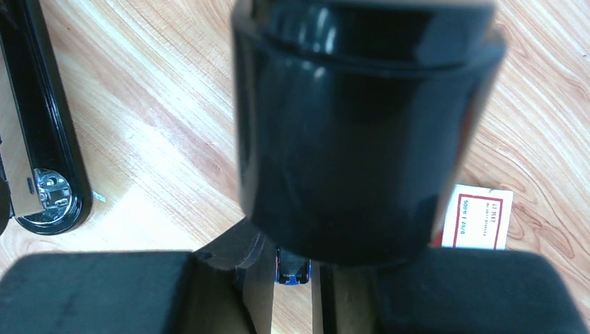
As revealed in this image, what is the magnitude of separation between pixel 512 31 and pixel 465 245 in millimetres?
132

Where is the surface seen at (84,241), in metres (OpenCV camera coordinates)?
(-0.113, 0.042, 0.161)

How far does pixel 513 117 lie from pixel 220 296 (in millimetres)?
205

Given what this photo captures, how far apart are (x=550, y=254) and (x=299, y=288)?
161 mm

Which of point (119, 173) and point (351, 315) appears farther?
point (119, 173)

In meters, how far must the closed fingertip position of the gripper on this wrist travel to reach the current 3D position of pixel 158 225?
0.071

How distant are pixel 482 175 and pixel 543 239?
59 millimetres

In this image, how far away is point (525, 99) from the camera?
18.2 cm

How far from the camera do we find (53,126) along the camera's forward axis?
0.493 ft

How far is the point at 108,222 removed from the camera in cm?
16.2

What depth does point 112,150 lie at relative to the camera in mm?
161

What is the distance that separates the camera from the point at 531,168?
0.184m

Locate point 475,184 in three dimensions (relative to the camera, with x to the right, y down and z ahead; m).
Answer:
(0.112, 0.011, 0.181)

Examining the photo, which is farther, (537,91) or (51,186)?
(537,91)

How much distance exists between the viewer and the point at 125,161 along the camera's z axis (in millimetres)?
162

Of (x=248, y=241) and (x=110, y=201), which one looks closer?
(x=248, y=241)

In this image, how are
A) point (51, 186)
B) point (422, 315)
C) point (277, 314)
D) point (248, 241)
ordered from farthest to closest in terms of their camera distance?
point (277, 314) > point (51, 186) > point (248, 241) > point (422, 315)

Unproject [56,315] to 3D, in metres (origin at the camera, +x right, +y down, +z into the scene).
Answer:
(-0.024, 0.015, 0.030)

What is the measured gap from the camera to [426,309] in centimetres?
3.0

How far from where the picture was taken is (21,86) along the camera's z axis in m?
0.145

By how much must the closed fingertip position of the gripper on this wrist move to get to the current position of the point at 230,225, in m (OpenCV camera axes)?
(-0.029, 0.016, 0.019)

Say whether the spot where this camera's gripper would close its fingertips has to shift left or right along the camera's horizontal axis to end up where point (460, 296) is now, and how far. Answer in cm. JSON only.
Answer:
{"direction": "right", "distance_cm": 2.3}

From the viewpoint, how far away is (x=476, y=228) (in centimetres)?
16.8

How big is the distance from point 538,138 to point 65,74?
0.909 ft

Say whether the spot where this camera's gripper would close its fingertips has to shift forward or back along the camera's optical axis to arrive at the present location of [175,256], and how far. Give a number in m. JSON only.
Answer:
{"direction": "back", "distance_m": 0.116}

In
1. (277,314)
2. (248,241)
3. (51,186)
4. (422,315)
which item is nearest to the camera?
(422,315)
